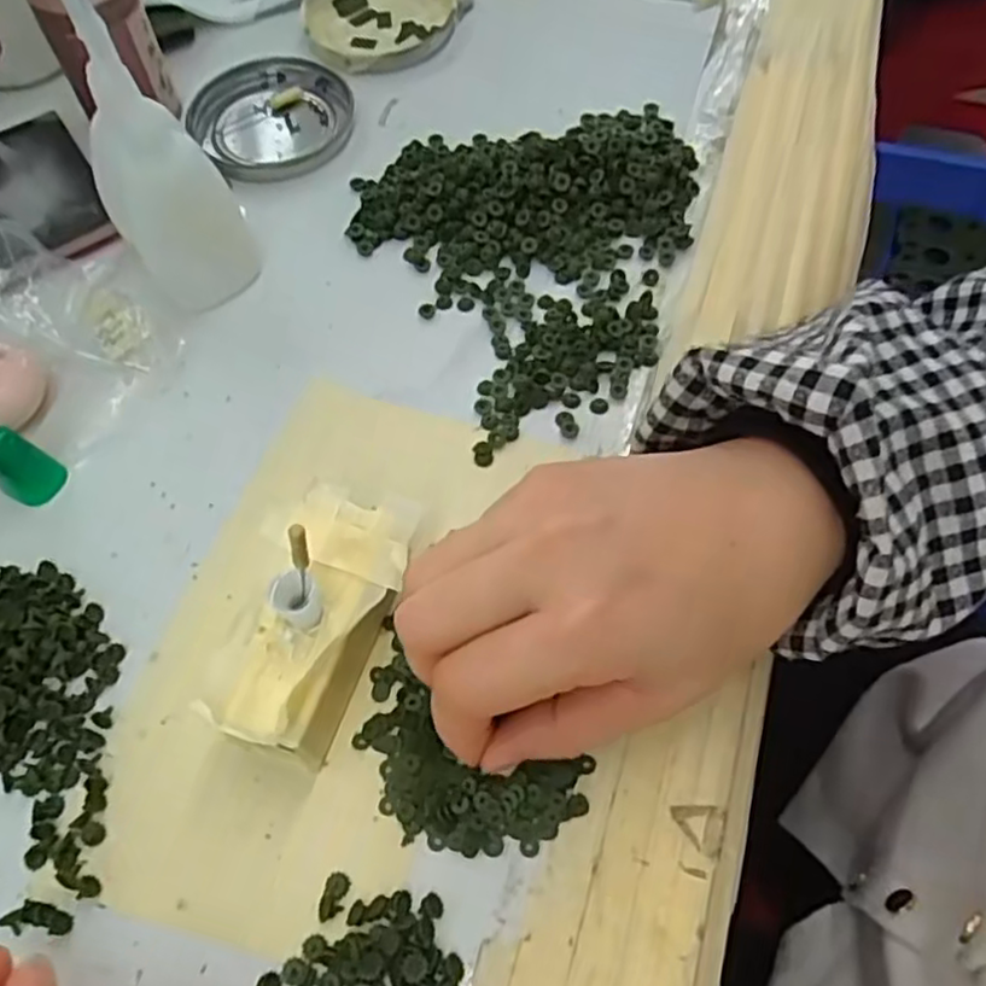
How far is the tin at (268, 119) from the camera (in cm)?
39.3
